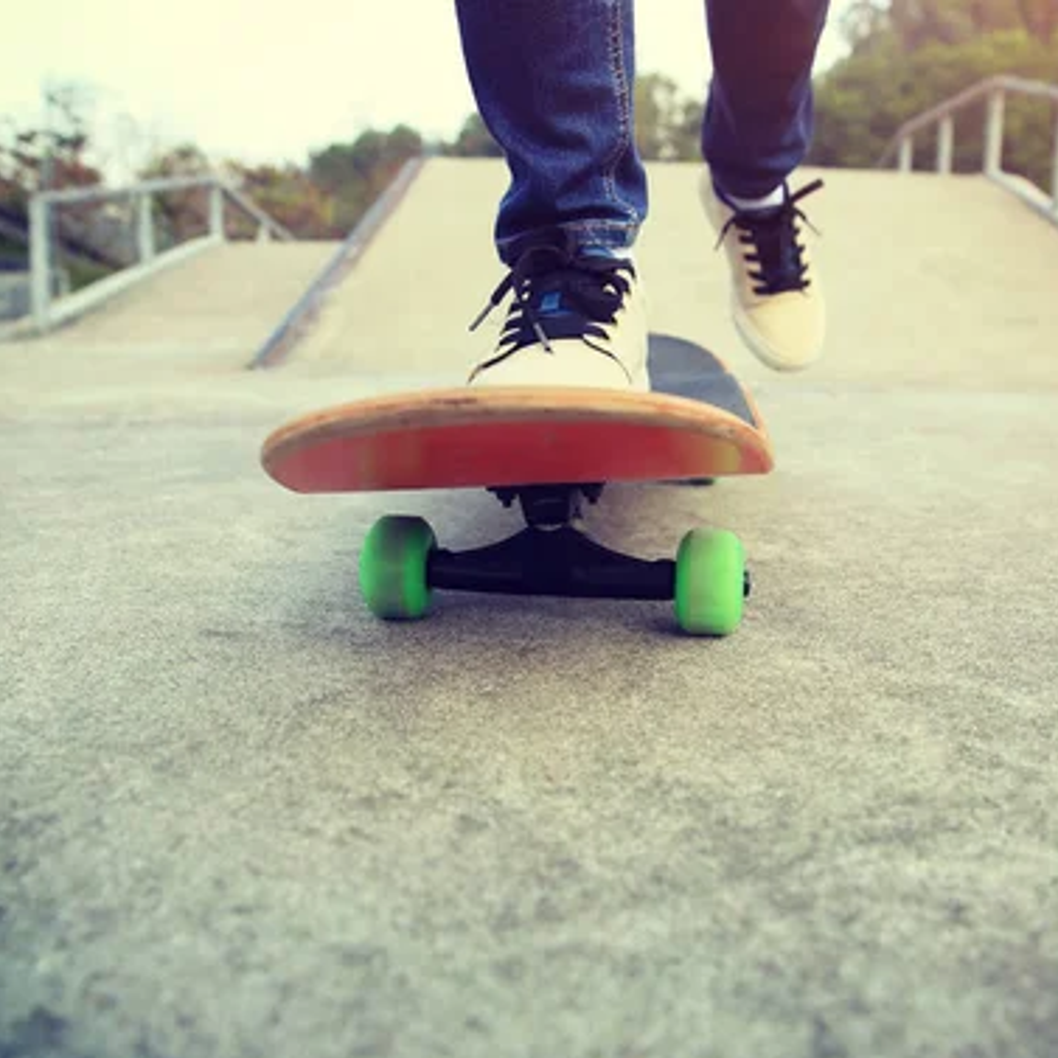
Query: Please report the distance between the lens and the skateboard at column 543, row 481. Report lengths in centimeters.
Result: ~57 centimeters
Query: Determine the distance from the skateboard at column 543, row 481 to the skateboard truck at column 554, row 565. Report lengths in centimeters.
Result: ~5 centimeters
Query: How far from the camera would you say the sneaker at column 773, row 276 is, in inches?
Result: ~37 inches
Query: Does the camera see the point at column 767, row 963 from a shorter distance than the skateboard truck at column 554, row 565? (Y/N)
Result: Y
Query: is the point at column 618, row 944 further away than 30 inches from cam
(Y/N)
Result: N
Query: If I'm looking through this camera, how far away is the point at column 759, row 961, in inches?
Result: ~14 inches
